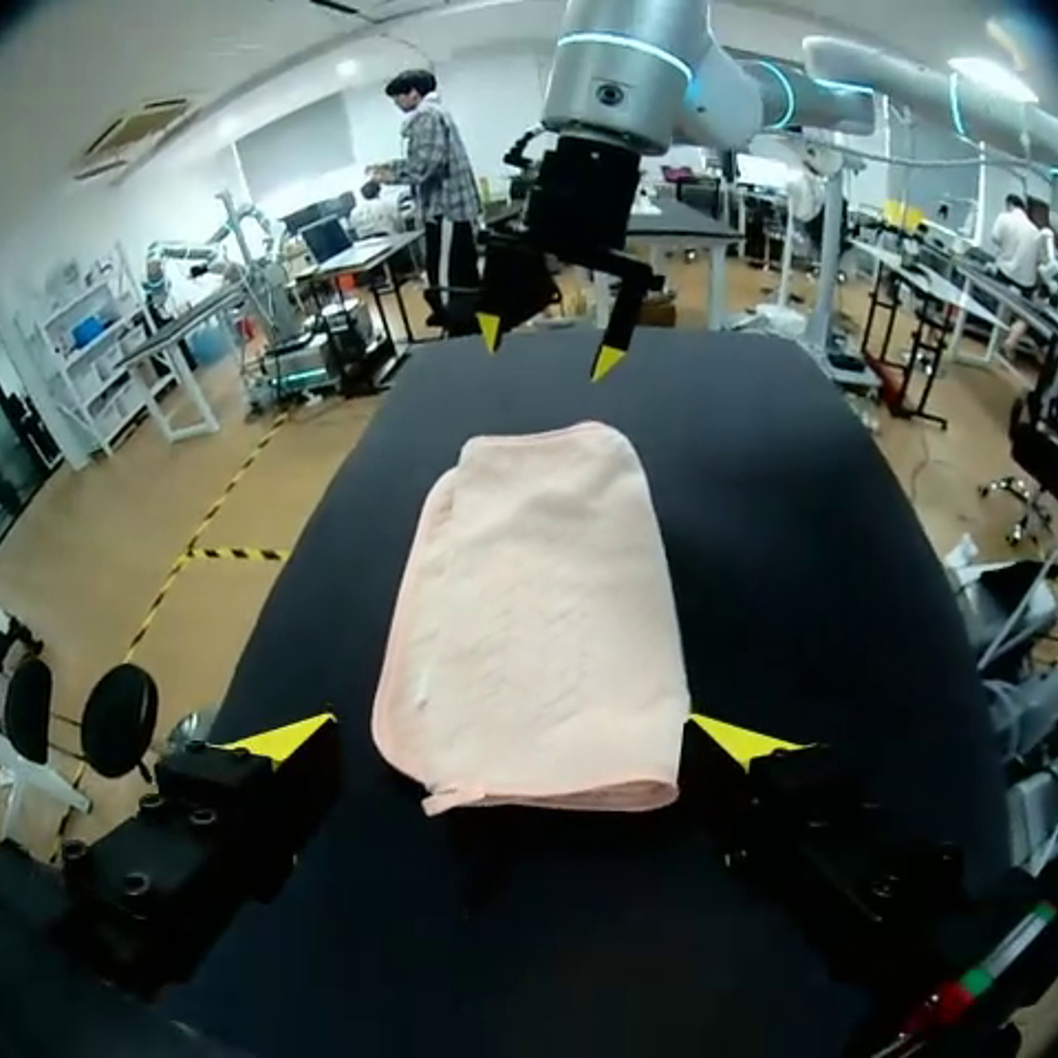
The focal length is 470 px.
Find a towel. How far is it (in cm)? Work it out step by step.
Position in the image: (543, 609)
Edges: (392, 619), (676, 616)
Size in the image = √((676 - 392)² + (619 - 616)²) = 284 px
Actual size ≈ 21.9 cm
Depth = focal length · actual size / size in the image = 470 · 21.9 / 284 = 36.2 cm
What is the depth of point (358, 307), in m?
2.41
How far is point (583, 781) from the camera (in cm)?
23.4
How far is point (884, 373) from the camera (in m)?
1.73
